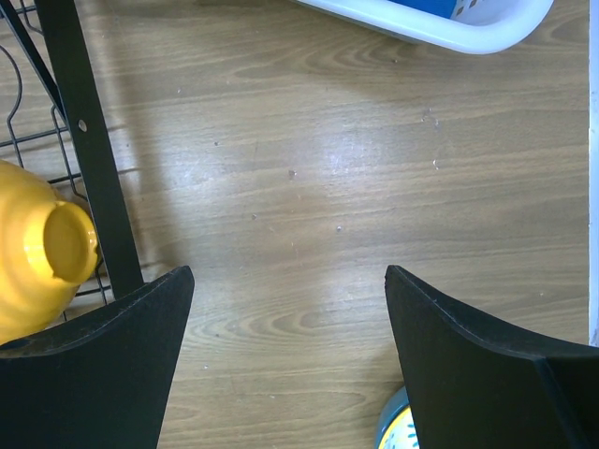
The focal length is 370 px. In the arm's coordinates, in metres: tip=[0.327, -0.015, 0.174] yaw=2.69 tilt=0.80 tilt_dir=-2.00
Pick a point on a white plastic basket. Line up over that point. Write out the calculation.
White plastic basket: pixel (483, 27)
Spot straight below the gripper: (299, 235)
Offset right in the image ≈ 0.101 m
Offset up in the image ≈ 0.118 m
Image right, in the arm's axes = (cos(yaw), sin(yaw)) = (cos(2.69), sin(2.69)) = (-0.900, 0.436)
Image up, in the arm's axes = (-sin(yaw), cos(yaw)) = (-0.436, -0.900)
Move = offset right × image right + offset up × image up = 0.101 × (-0.900, 0.436) + 0.118 × (-0.436, -0.900) = (-0.142, -0.062) m
Target = tip + move = (0.327, -0.015) + (-0.142, -0.062) = (0.185, -0.077) m
Distance to move = √((-0.142)² + (-0.062)²) = 0.155 m
Lined up before the move (within 0.02 m)? 0.155 ≥ 0.02, so no
